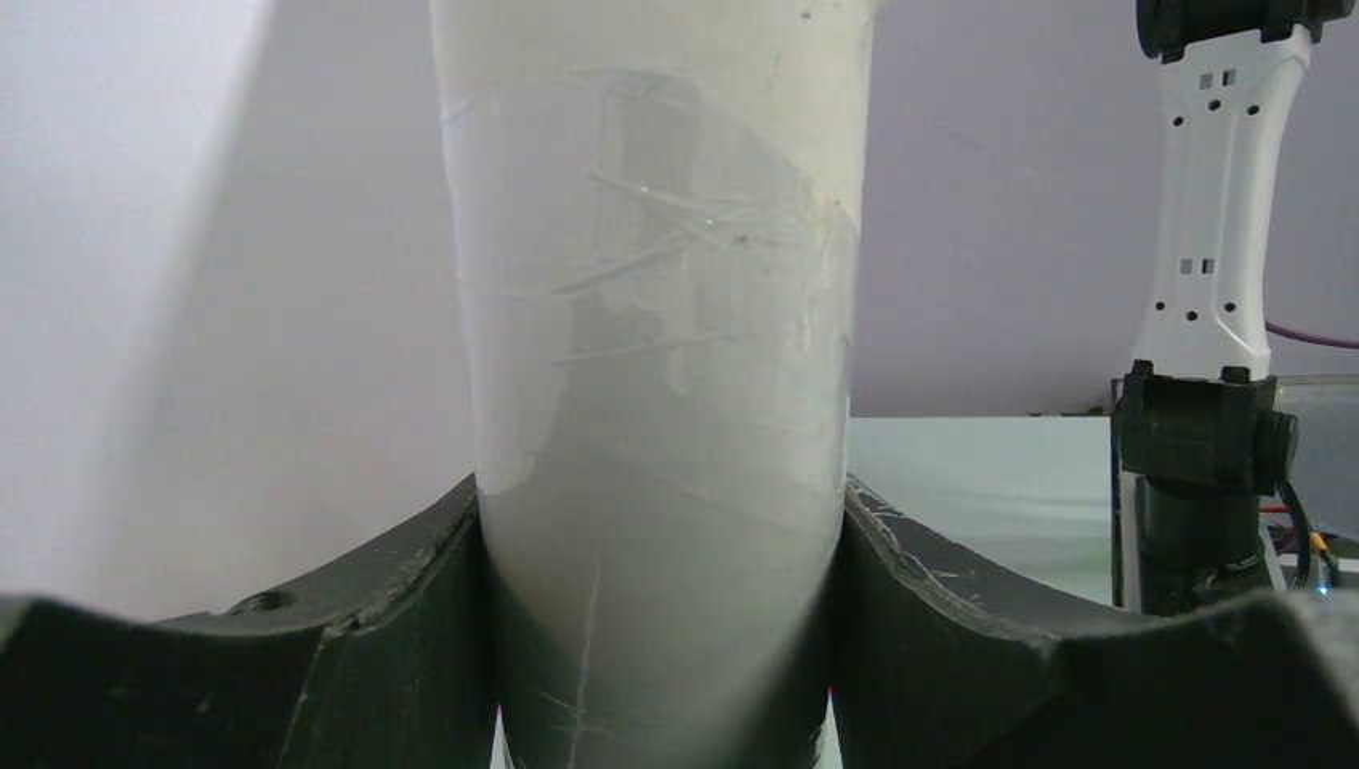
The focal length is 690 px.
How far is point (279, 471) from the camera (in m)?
0.72
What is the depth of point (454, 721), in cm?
9.7
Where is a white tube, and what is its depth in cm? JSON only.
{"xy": [653, 120], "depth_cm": 7.5}
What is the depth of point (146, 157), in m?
0.62
